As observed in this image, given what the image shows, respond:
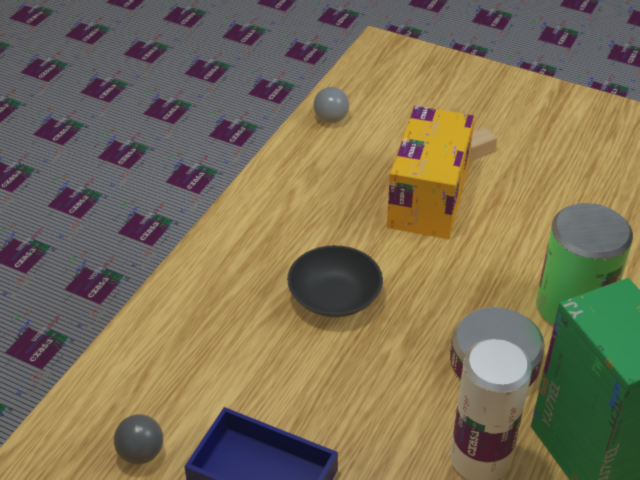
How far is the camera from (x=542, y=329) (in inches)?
40.94

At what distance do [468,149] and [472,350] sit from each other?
1.193ft

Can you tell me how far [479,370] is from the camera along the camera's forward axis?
832 millimetres

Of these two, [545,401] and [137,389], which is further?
[137,389]

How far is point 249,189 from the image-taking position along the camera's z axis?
1.19m

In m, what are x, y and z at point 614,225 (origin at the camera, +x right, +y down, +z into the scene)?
(0.271, -0.013, 0.985)

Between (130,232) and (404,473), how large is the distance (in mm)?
1191

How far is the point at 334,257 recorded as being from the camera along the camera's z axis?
1.09m

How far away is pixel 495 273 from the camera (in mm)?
1094

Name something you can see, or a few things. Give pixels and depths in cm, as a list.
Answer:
- can (489, 409): 84.0 cm

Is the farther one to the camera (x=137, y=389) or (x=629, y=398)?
(x=137, y=389)

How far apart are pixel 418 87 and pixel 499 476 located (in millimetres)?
570

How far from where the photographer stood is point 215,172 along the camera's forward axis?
7.009ft

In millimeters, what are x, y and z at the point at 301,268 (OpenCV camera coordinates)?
(-19, 29, 1074)

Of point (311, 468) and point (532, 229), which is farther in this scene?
point (532, 229)

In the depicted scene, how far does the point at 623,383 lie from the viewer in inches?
31.07

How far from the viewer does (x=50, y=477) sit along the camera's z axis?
0.92 meters

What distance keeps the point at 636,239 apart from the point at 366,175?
300 millimetres
